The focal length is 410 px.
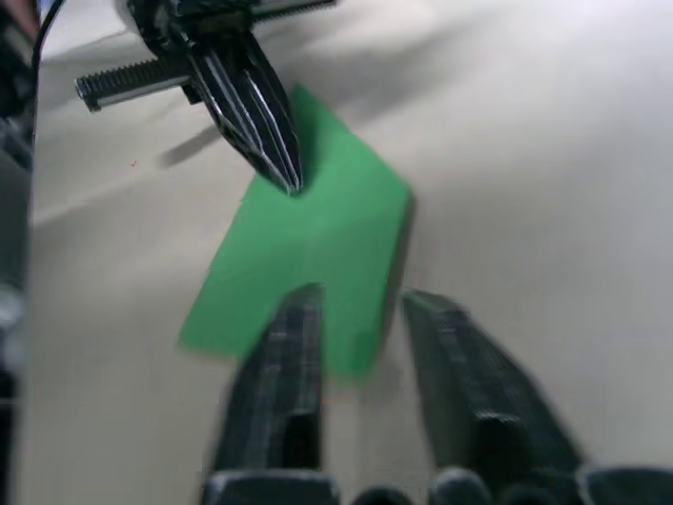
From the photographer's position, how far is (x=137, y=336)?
0.15 meters

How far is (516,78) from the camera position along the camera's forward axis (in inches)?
6.49

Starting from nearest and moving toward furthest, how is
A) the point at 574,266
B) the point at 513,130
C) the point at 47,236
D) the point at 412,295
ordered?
the point at 412,295, the point at 574,266, the point at 513,130, the point at 47,236

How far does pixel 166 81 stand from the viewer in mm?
172

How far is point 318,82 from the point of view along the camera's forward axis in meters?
0.20

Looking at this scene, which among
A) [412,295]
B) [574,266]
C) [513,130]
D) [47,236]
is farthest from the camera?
[47,236]

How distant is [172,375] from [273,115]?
0.10 m

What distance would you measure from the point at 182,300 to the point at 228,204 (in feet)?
0.15

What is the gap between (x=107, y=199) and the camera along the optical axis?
0.20 meters

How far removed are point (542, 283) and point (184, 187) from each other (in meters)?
0.15

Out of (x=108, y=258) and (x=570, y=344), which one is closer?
(x=570, y=344)

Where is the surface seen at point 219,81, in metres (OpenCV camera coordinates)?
(-0.046, -0.066, 0.162)

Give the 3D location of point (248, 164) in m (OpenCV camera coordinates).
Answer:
(-0.040, -0.038, 0.187)

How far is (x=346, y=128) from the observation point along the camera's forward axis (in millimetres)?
179

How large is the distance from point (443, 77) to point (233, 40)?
89 mm

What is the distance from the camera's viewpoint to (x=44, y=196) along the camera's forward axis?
0.685 ft

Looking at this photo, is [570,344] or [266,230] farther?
[266,230]

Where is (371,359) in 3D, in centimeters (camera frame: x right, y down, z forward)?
(1.0, 3.2, 12.1)

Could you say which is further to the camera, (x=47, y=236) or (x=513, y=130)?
(x=47, y=236)

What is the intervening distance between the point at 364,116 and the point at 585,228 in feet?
0.33

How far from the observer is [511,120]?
153 mm

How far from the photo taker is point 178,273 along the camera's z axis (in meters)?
0.16
